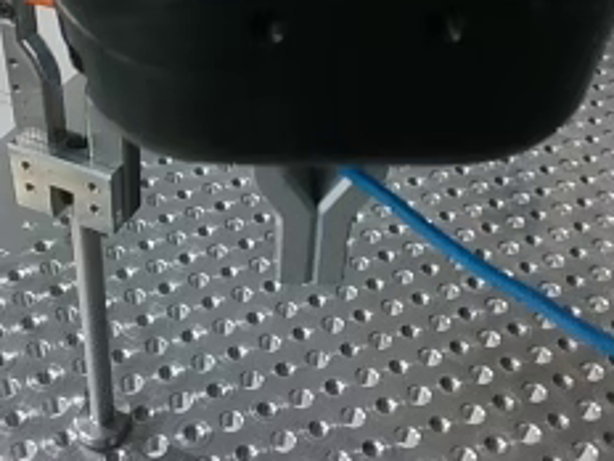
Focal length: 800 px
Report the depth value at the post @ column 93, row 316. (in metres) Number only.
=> 0.241
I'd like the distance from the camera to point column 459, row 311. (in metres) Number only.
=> 0.349
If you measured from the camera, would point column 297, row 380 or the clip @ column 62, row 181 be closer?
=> clip @ column 62, row 181
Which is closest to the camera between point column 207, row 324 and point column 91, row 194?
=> point column 91, row 194
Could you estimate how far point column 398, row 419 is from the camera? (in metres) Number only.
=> 0.302
